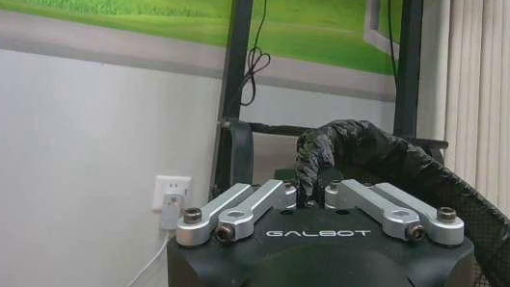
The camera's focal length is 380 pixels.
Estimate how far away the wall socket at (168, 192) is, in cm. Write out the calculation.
Actual size ≈ 7.9 cm
Edges: (155, 192), (188, 194)
Size in the image = sqrt((188 - 155)^2 + (194 - 192)^2) = 33 px
Distance = focal length * actual size / size in the image = 380 * 7.9 / 33 = 91.0 cm
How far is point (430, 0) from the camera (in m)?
1.182
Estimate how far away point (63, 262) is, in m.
0.836
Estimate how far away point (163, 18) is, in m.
0.946
